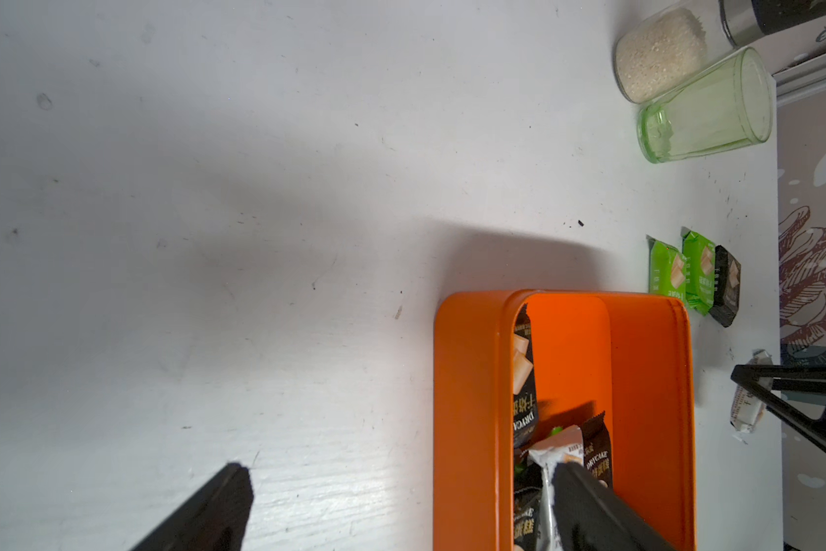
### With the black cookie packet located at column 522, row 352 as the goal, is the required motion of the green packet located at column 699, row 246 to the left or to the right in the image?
left

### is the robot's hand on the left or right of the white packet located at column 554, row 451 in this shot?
left

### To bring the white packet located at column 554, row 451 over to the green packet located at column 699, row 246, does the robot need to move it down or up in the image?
up

